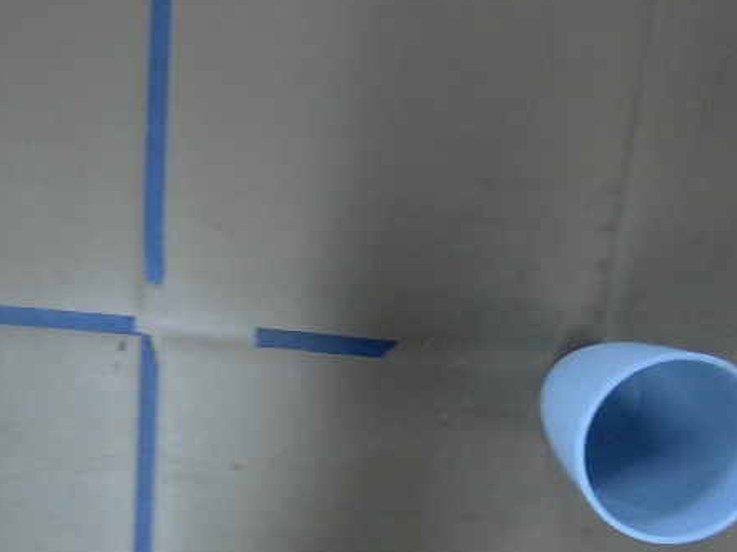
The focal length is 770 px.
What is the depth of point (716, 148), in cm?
38.2
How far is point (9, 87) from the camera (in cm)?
38.8
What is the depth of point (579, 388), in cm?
33.3
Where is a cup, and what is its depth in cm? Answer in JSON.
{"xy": [659, 431], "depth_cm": 38.2}
